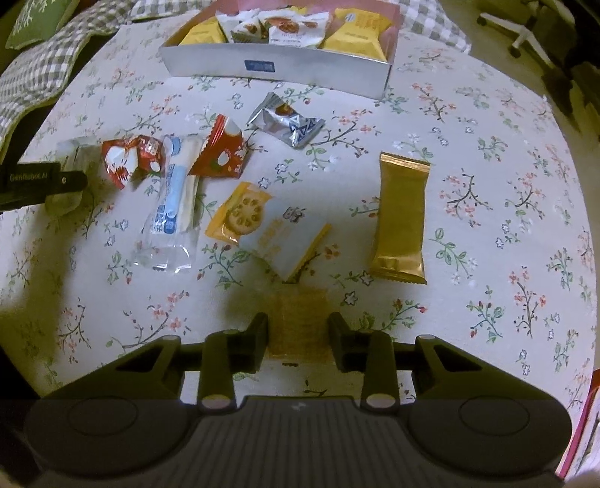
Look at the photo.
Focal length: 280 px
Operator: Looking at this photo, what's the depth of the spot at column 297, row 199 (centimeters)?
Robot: It's about 20 cm away.
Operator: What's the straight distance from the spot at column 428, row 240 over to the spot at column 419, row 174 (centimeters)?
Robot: Straight line: 5 cm.
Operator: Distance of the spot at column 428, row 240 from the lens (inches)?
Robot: Roughly 8 in.
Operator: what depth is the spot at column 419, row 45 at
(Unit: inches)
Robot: 11 in or so.
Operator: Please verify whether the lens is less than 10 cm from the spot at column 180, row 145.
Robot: no
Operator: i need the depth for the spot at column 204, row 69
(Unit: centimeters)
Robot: About 25 cm from the camera.
